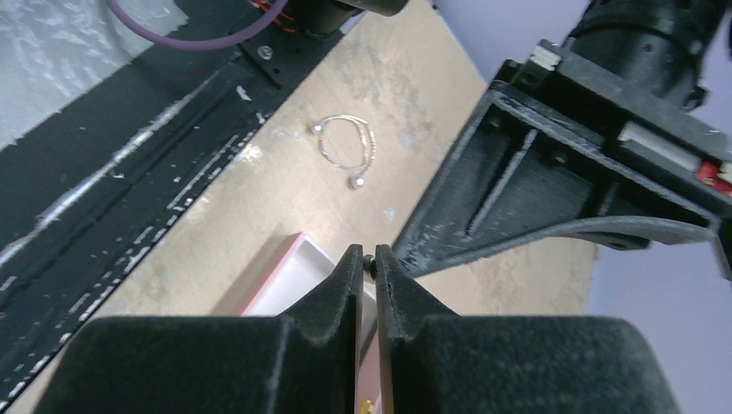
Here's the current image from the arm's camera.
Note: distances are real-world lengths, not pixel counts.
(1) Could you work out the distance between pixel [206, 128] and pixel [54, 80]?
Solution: 10.7 cm or so.
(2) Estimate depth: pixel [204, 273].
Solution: Somewhere near 32.0 cm.
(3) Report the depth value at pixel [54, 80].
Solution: It's roughly 26.9 cm from the lens.
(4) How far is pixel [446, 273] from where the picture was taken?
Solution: Maybe 51.3 cm.
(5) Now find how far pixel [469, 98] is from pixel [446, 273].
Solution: I get 29.4 cm.
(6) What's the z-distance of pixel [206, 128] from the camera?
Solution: That's 33.6 cm.
